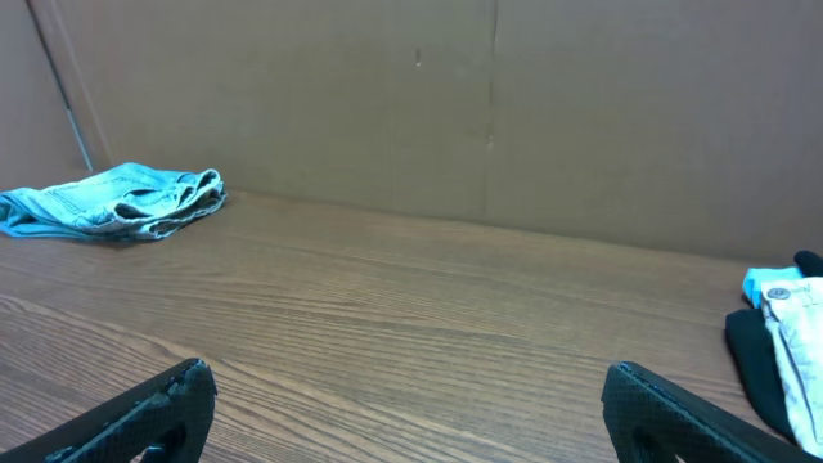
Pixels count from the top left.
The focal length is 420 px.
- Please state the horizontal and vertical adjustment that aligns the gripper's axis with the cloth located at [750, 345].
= 30.4 cm right, 17.5 cm down
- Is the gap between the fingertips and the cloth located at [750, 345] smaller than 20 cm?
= Nope
